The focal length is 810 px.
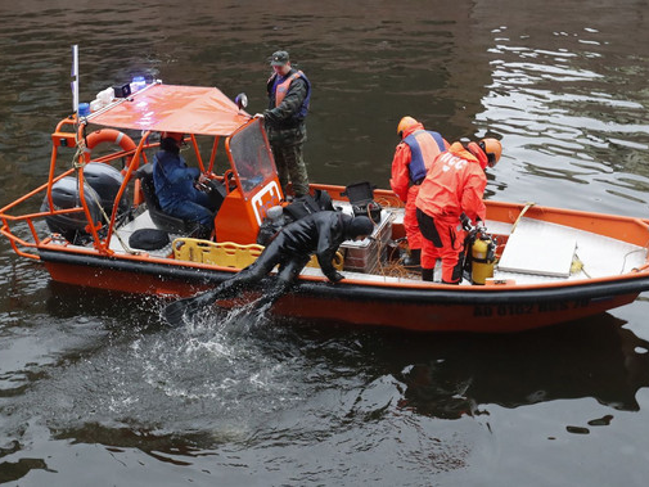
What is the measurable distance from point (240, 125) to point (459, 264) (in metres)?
2.70

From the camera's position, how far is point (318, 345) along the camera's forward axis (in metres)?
8.14

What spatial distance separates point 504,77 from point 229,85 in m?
5.80

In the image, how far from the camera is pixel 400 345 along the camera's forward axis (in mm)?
8150

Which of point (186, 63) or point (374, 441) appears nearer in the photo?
point (374, 441)

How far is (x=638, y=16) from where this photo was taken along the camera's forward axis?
22.2 meters

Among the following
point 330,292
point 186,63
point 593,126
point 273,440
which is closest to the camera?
point 273,440

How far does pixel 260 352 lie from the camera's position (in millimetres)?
7950

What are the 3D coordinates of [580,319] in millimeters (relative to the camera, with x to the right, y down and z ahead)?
(2594, 770, 8251)

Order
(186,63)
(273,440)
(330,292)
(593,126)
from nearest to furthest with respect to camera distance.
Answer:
(273,440)
(330,292)
(593,126)
(186,63)

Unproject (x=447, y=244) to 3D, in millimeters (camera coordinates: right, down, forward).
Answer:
(1200, 13, 7882)

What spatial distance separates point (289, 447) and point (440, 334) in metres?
2.26

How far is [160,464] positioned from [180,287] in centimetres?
251

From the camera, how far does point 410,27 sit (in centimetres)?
2172

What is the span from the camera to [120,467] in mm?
6506

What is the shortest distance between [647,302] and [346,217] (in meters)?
3.50

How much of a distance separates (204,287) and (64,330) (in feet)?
5.12

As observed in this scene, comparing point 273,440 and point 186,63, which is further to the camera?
point 186,63

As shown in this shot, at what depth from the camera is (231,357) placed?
25.8ft

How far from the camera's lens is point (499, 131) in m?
14.0

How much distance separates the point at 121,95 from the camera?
8.90 meters

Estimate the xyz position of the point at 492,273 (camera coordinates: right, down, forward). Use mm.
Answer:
(1678, 295, 8091)

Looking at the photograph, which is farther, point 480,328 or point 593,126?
point 593,126
